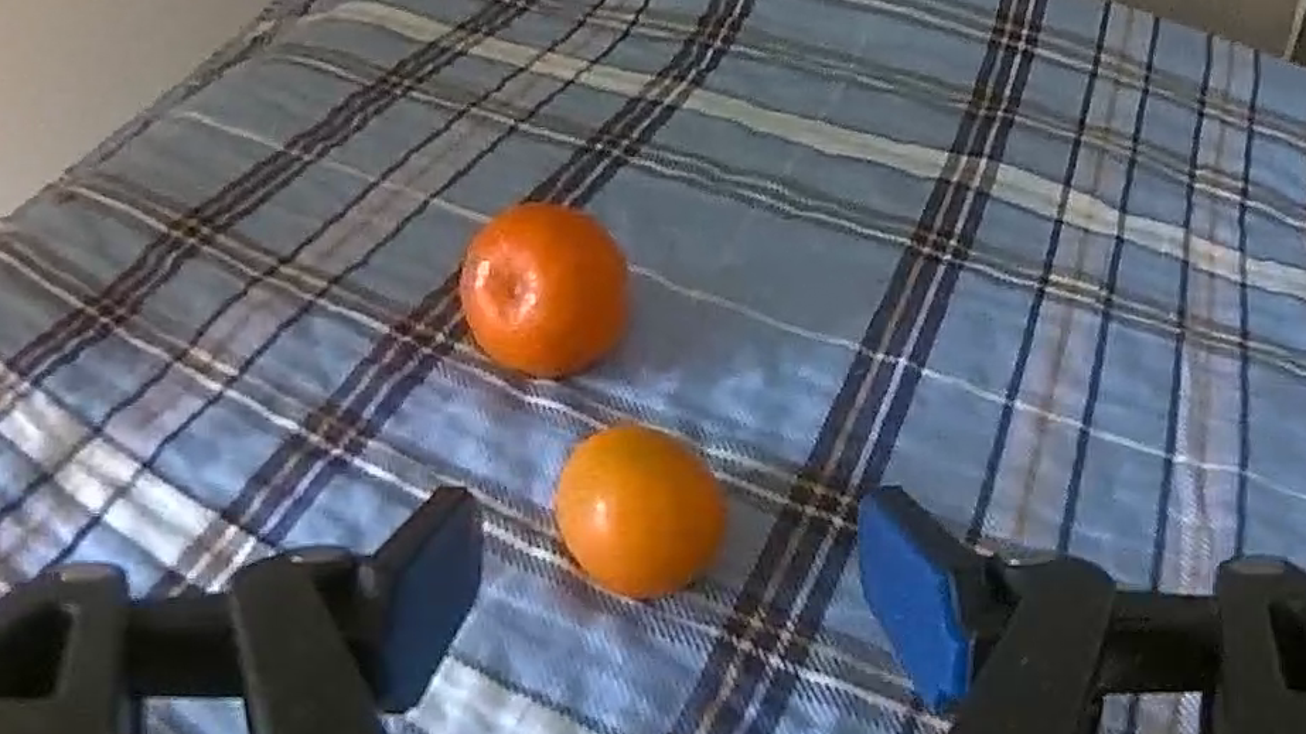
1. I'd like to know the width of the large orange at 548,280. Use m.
0.038m
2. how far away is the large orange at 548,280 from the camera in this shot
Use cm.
22.8cm
